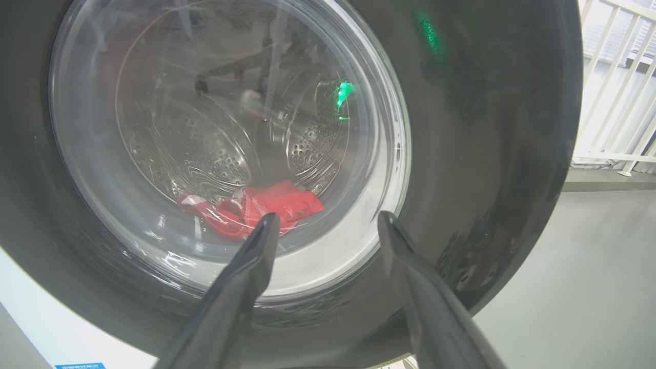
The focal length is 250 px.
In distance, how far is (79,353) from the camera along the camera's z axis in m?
0.344

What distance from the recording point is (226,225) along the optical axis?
1.177 ft

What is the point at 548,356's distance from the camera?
593mm

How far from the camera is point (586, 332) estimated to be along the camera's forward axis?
649mm

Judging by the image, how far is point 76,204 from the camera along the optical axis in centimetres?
24.5

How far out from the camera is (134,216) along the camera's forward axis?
0.950ft

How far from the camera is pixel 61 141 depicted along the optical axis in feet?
0.726
